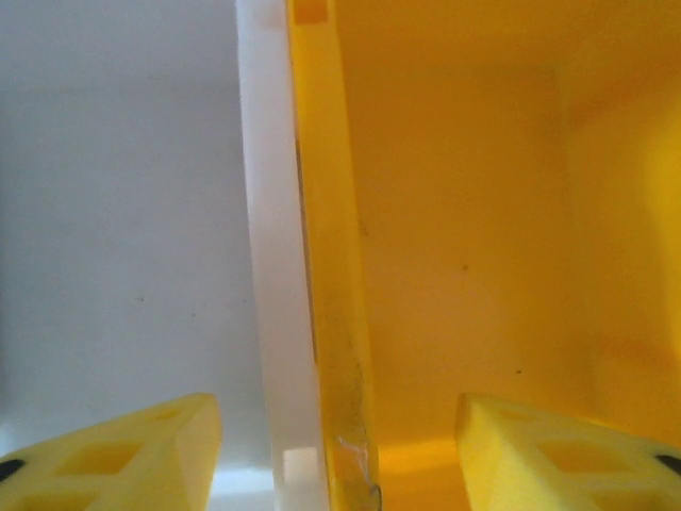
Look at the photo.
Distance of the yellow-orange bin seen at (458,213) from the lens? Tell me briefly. 6.3 inches.
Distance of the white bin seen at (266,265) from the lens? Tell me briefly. 3.3 inches.
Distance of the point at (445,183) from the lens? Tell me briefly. 6.3 inches.
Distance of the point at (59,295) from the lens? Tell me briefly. 6.0 inches.
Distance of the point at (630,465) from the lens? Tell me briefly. 2.4 inches.
